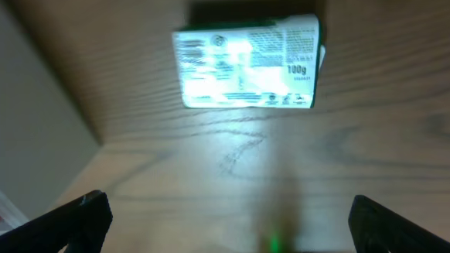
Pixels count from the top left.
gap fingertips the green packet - 9.3 centimetres.
